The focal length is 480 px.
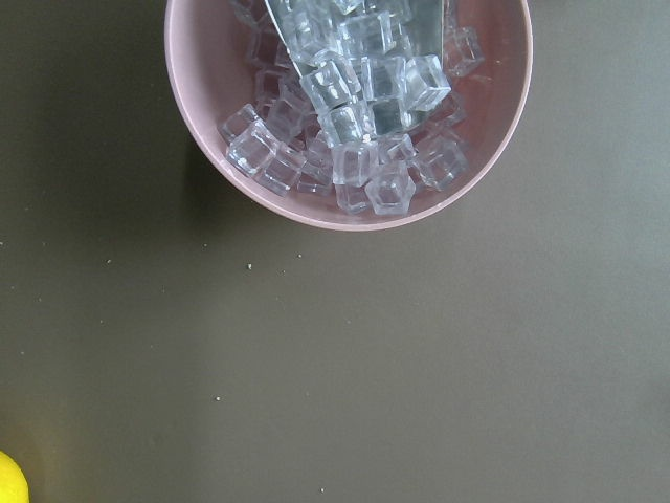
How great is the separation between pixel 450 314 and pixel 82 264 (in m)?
0.272

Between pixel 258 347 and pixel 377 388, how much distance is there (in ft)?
0.313

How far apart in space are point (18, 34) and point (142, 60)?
0.279 ft

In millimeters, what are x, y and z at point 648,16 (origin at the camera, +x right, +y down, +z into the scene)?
(246, -184, 379)

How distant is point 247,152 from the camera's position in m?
0.283

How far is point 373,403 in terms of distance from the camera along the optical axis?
0.367 metres

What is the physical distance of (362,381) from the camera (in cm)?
36.6

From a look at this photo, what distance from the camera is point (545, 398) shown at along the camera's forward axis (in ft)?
1.252

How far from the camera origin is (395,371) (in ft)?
1.208

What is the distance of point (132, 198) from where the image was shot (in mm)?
344

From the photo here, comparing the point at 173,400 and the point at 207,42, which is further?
the point at 173,400

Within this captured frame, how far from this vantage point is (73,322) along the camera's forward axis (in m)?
0.343

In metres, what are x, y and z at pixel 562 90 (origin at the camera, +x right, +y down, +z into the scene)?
(0.175, -0.123, 0.373)

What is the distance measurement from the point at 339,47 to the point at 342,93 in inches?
0.95

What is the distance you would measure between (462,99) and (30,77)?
0.296 metres

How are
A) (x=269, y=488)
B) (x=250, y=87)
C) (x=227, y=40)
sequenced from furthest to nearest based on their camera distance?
(x=269, y=488), (x=250, y=87), (x=227, y=40)

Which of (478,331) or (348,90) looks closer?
(348,90)

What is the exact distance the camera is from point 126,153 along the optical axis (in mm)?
342

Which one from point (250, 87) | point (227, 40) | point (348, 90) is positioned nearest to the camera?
point (348, 90)

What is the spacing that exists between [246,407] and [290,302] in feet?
0.275

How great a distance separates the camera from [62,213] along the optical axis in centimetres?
34.0

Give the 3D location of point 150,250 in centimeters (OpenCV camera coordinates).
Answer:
(-13.3, 0.1, 34.6)

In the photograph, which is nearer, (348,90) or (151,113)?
(348,90)
